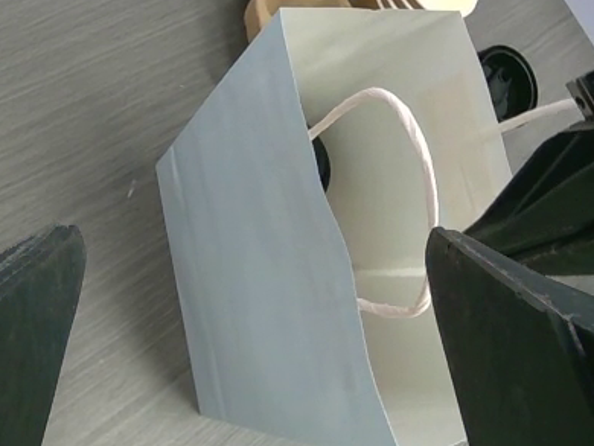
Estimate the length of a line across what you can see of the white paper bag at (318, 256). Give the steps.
Real size: about 23.4 cm
Endpoints: (287, 437), (362, 11)
Size in the image = sqrt((362 - 287)^2 + (437 - 11)^2) = 433 px
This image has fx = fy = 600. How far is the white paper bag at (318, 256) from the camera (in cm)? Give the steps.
Depth = focal length * real size / size in the image = 600 * 23.4 / 433 = 32.4 cm
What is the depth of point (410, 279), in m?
0.392
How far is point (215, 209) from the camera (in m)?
0.389
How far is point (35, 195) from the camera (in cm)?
46.8
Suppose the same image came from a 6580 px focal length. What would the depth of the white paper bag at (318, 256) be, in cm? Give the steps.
Depth = focal length * real size / size in the image = 6580 * 23.4 / 433 = 355.6 cm
